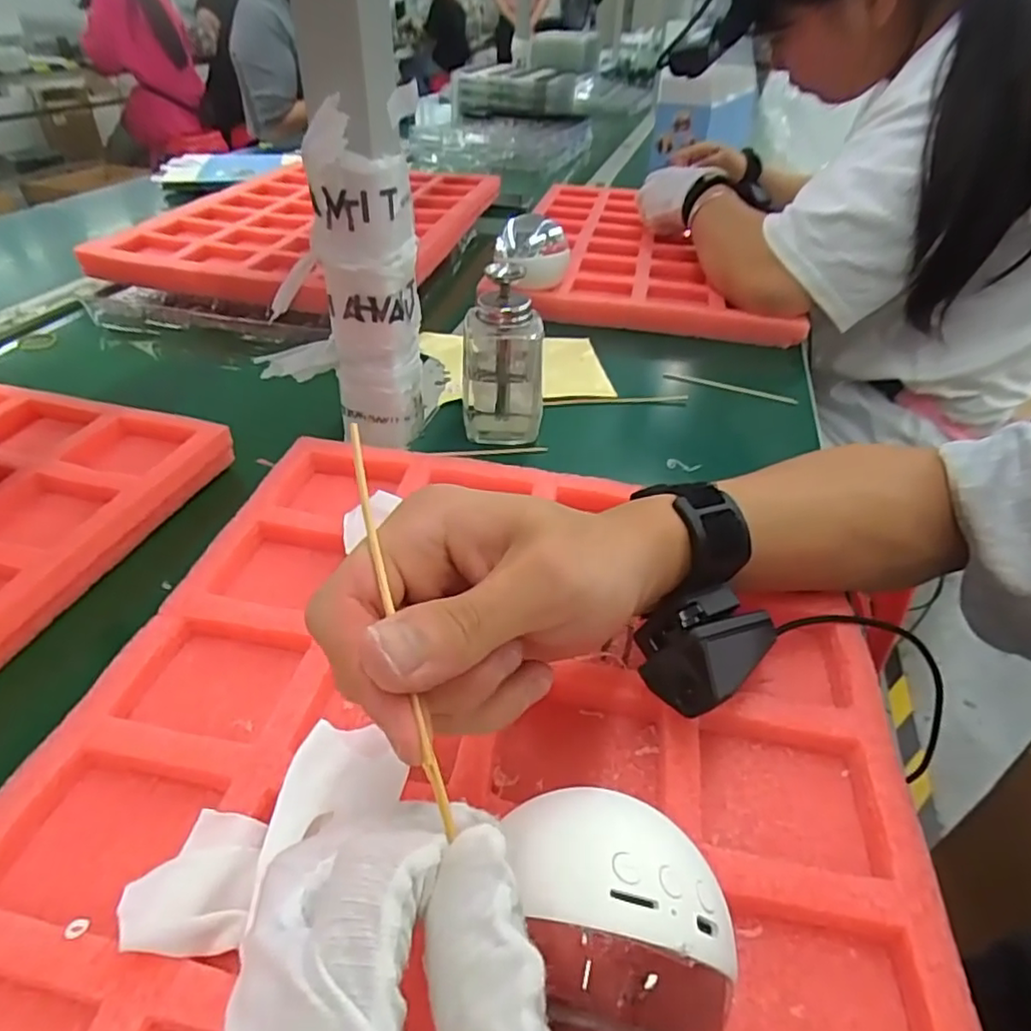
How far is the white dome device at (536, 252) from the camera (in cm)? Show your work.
Opposite edges: (533, 213), (533, 291)
Actual size ≈ 7.9 cm
Size in the image = 291 − 213 = 78 px
Focal length ≈ 630 px
Depth = focal length × actual size ÷ size in the image = 630 × 7.9 ÷ 78 = 63.8 cm
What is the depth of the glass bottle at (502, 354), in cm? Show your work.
Opposite edges: (504, 262), (501, 446)
Actual size ≈ 13.1 cm
Size in the image = √((504 − 501)² + (446 − 262)²) = 184 px
Depth = focal length × actual size ÷ size in the image = 630 × 13.1 ÷ 184 = 44.9 cm
